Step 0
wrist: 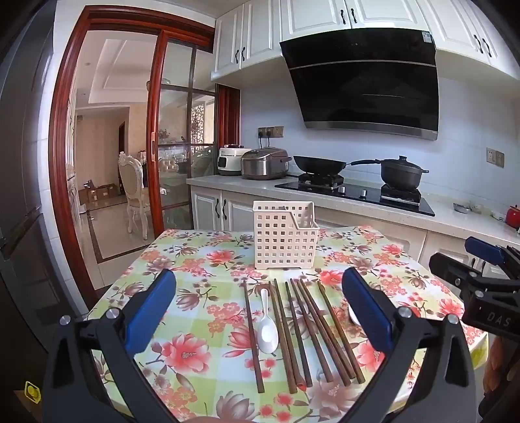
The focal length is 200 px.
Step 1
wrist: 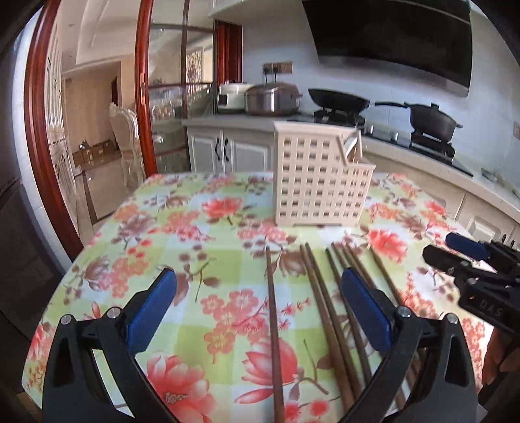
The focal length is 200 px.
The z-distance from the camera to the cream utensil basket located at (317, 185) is 271 mm.
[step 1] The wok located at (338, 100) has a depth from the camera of 724 mm.
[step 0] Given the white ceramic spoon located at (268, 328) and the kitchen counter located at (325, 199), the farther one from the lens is the kitchen counter.
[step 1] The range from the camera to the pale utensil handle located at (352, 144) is 291 mm.
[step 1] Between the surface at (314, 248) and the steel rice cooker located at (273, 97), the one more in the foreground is the surface at (314, 248).
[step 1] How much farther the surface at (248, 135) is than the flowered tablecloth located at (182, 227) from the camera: 594 mm.
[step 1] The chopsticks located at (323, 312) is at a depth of 182 mm.
